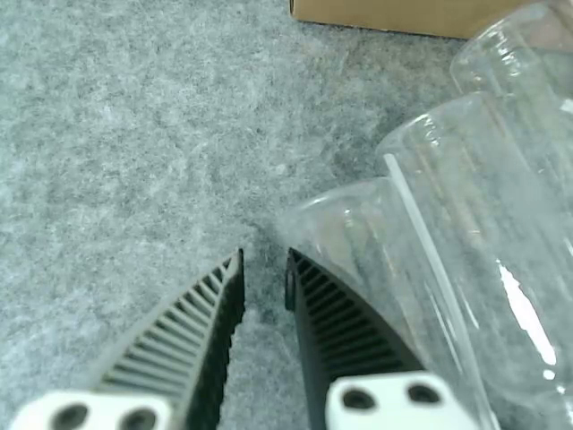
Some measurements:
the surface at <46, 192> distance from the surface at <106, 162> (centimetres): 2.8
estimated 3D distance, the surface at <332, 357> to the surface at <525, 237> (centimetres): 11.3
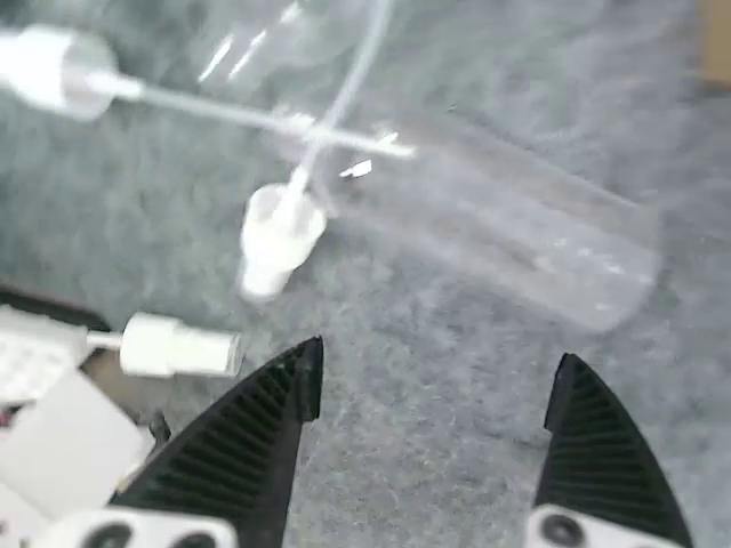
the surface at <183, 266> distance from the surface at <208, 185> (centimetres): 3.5
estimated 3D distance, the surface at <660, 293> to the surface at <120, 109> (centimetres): 20.1
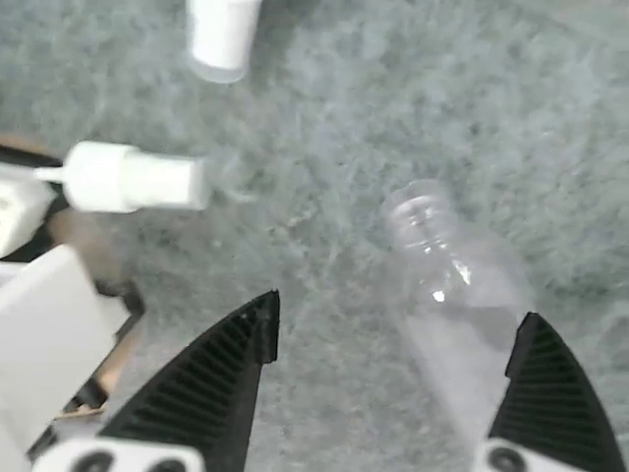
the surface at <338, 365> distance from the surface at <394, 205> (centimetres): 7.4
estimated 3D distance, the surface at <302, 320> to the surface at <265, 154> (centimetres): 6.8
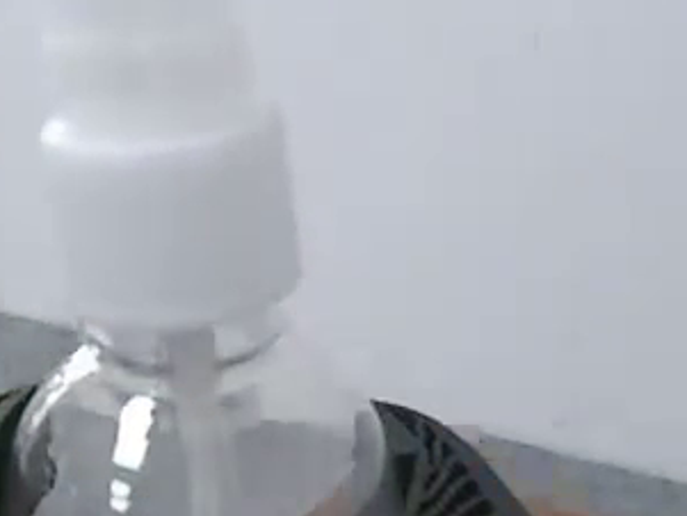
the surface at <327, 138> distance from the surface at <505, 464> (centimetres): 18.9
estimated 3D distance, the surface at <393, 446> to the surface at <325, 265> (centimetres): 45.8
